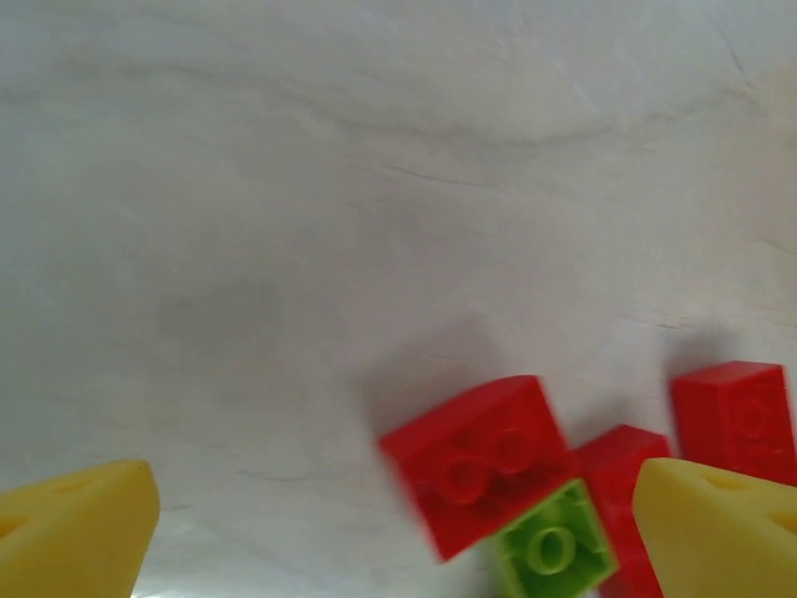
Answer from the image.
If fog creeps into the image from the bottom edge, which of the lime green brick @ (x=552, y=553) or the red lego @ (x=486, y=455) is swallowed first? the lime green brick
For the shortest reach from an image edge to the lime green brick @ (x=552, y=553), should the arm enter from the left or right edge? right
